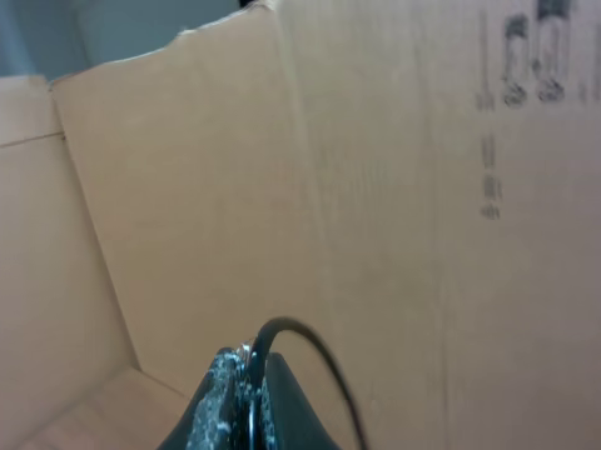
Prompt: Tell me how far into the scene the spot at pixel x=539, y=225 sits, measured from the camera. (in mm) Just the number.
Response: 367

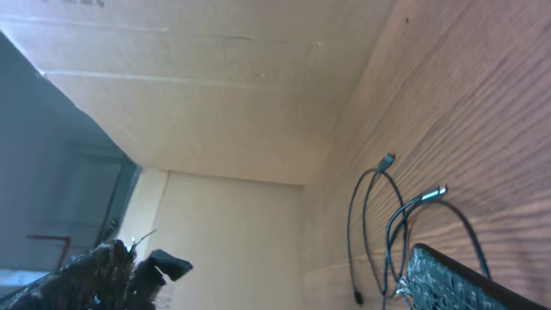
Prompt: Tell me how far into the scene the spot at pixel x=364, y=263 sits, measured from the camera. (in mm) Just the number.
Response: 522

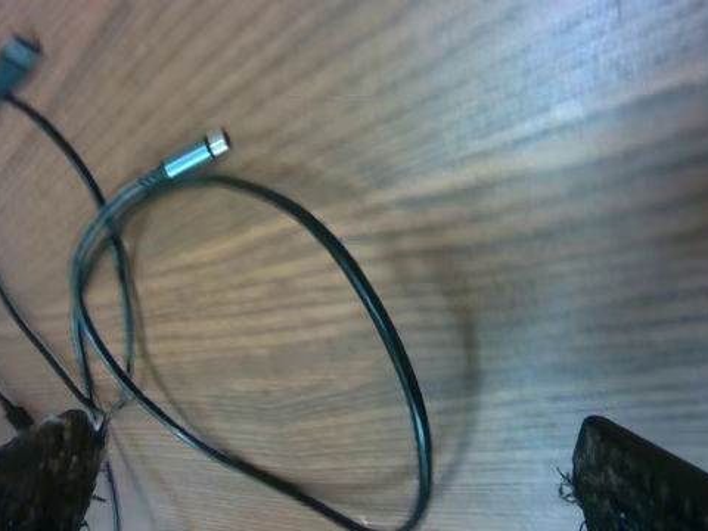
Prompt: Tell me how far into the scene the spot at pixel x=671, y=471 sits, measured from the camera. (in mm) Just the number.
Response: 71

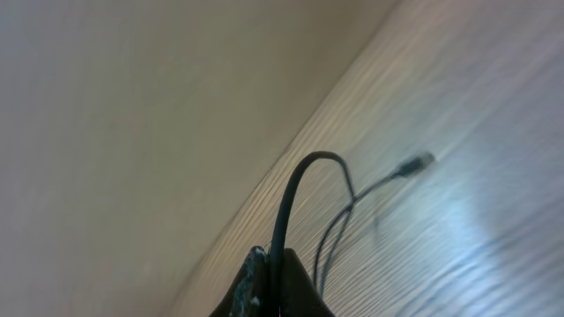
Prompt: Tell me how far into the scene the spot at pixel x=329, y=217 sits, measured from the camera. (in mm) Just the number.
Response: 386

